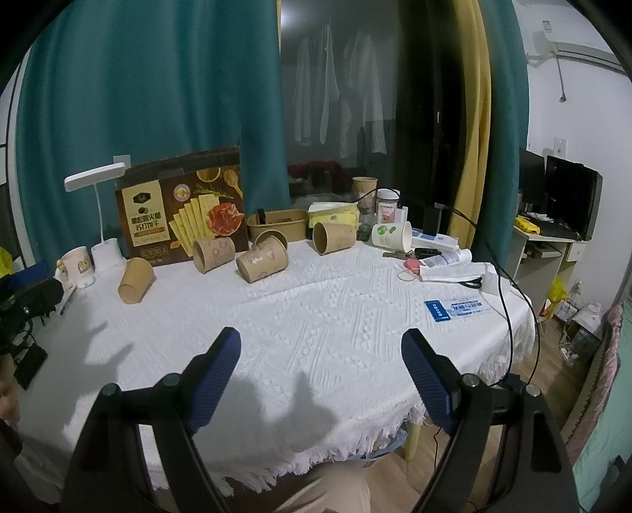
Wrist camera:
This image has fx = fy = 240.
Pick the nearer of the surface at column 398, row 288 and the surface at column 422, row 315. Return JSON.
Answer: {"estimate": "surface at column 422, row 315"}
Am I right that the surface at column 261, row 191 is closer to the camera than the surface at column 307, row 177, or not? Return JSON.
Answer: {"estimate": true}
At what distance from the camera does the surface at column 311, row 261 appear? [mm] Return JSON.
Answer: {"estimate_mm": 525}
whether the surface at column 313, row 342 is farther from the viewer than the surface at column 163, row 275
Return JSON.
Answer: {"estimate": false}
